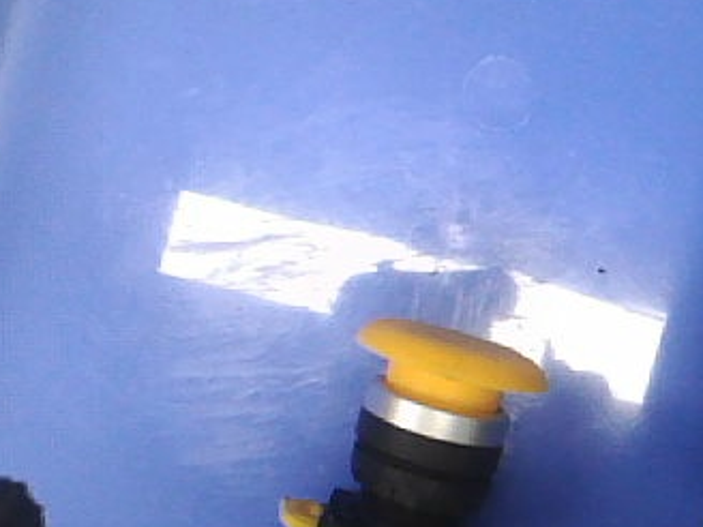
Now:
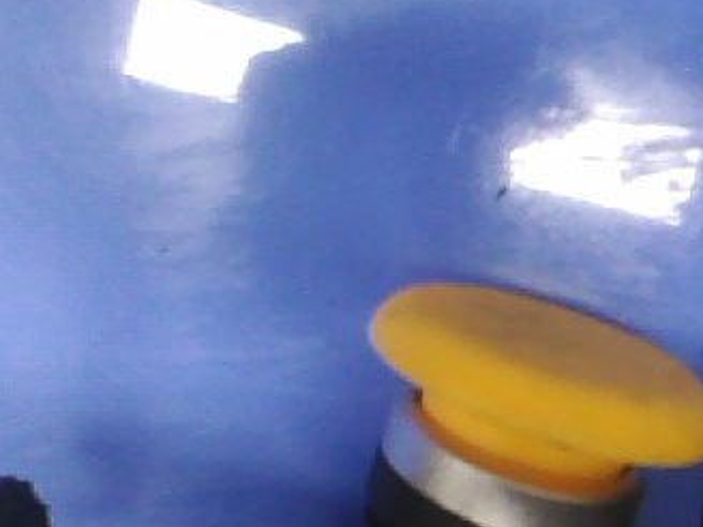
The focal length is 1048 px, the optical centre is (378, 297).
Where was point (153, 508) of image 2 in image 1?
[228, 465]
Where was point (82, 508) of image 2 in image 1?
[185, 466]
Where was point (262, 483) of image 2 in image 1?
[294, 448]
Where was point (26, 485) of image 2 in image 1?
on the gripper
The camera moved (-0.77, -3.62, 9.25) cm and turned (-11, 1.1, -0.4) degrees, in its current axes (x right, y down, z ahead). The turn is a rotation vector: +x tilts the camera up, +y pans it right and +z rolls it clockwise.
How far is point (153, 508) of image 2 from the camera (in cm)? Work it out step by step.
Same point in image 1: (228, 465)
Lens distortion: small
With the camera's turn undone = (228, 465) rotated by (11, -1.1, 0.4) degrees = (209, 261)
Shift in y = 261 - 508 = -247 px
Pixels from centre = 261 - 297 = -36 px
Depth = (focal length × move down - pixels from centre × move ahead) / shift = (1048 × (-3.62) - (-36) × 9.25) / (-247) = (-3793.76 - (-333)) / (-247) = -3460.76 / (-247) = 14.0 cm
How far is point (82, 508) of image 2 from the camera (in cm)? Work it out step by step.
Same point in image 1: (185, 466)
Lens distortion: small
With the camera's turn undone = (185, 466) rotated by (11, -1.1, 0.4) degrees = (166, 262)
Shift in y = 262 - 508 = -246 px
Pixels from centre = 262 - 297 = -35 px
Depth = (focal length × move down - pixels from centre × move ahead) / shift = (1048 × (-3.62) - (-35) × 9.25) / (-246) = (-3793.76 - (-323.75)) / (-246) = -3470.01 / (-246) = 14.1 cm
